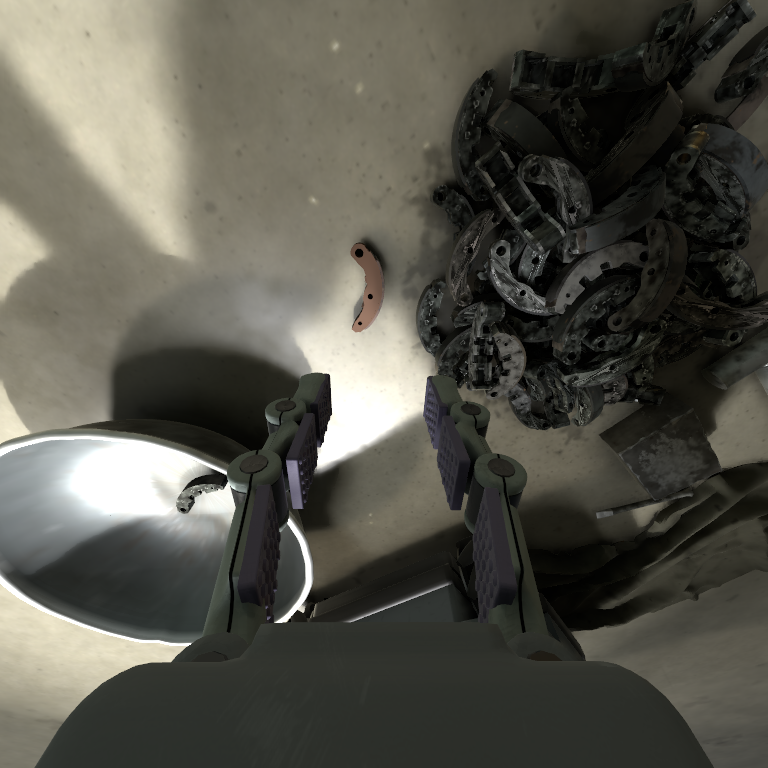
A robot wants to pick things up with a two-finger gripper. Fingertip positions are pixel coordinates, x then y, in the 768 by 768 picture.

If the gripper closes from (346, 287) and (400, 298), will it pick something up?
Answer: Yes

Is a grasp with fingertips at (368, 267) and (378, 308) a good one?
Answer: No

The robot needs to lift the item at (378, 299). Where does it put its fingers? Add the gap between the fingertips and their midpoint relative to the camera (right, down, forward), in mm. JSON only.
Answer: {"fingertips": [[353, 288], [394, 288]], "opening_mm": 41, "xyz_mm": [-10, -97, 323]}

